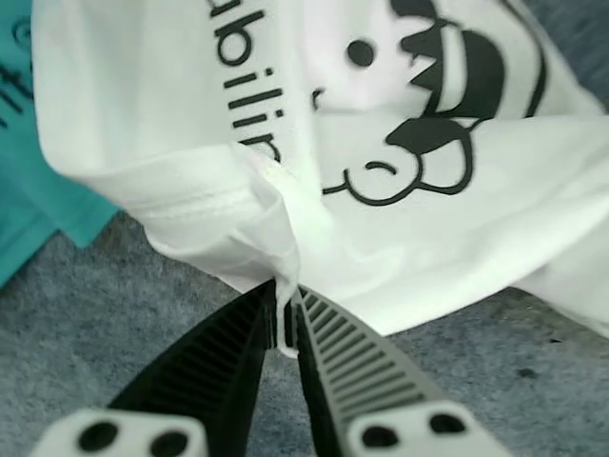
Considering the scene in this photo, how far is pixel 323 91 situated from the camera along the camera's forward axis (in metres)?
0.170

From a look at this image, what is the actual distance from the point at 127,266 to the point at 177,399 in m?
0.139

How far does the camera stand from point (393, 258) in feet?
0.548

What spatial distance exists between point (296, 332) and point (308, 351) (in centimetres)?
1.8

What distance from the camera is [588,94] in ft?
0.585

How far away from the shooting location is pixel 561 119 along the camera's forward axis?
0.554 ft

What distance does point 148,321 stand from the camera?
22.2 cm

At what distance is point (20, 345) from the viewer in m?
0.232

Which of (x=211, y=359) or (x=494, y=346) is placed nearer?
(x=211, y=359)

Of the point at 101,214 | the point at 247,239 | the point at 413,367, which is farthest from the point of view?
the point at 101,214

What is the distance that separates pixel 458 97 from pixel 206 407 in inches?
5.87

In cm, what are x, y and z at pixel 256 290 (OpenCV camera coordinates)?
(-1.2, 2.0, 13.0)

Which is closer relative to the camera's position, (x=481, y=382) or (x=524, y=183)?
(x=524, y=183)

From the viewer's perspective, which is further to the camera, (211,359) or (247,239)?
(247,239)

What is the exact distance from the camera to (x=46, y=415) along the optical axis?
0.252 meters

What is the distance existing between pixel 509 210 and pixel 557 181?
2.1 centimetres

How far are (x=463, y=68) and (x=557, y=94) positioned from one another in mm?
40

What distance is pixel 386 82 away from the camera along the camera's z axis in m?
0.171

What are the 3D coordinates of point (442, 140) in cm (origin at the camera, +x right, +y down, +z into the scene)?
(5.7, -3.3, 17.1)

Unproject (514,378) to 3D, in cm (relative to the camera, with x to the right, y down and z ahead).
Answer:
(11.8, 8.3, 23.6)

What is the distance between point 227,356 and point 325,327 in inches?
1.00

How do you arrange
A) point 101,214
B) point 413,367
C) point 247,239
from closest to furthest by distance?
point 413,367 → point 247,239 → point 101,214

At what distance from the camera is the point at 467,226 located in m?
0.168
